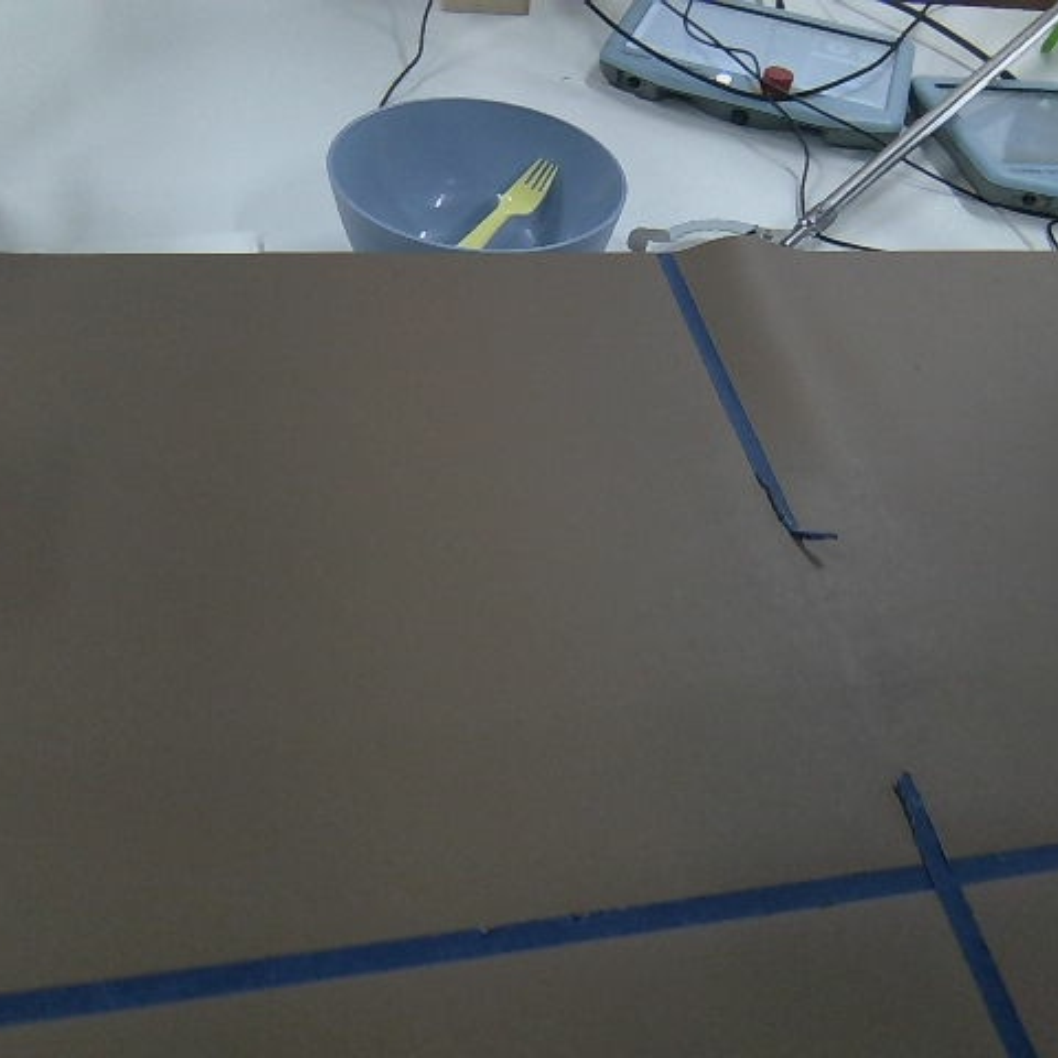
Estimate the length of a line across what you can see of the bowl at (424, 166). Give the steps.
Physical size ≈ 19.3 cm
Opposite edges: (329, 175), (622, 175)
Size in pixels = 622 - 329 = 293 px
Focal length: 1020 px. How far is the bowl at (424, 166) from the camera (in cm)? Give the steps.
Depth = focal length * physical size / size in pixels = 1020 * 19.3 / 293 = 67.2 cm
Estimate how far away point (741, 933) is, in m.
0.35
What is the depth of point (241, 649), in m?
0.40
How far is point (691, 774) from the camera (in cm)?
38.5
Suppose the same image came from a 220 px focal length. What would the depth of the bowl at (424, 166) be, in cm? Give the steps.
Depth = focal length * physical size / size in pixels = 220 * 19.3 / 293 = 14.5 cm
